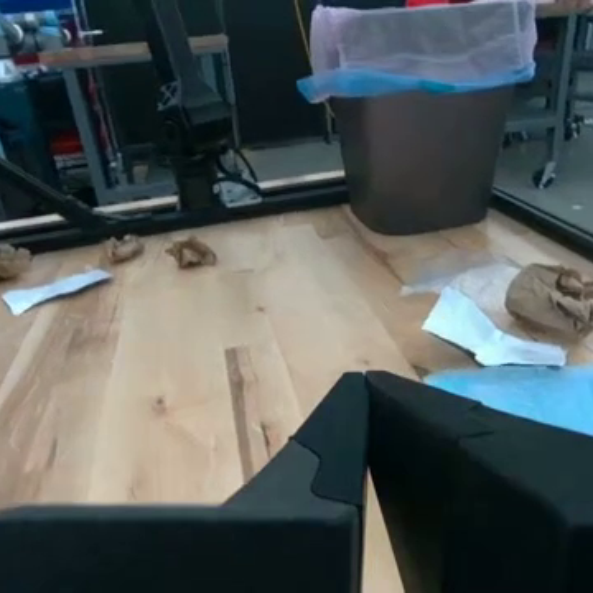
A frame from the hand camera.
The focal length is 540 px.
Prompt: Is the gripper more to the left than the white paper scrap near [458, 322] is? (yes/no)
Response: Yes.

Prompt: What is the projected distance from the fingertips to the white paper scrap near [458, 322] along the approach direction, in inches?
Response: 11.4 inches.

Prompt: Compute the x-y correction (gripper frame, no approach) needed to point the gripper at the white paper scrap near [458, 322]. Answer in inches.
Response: Right by 4.1 inches / down by 4.2 inches.

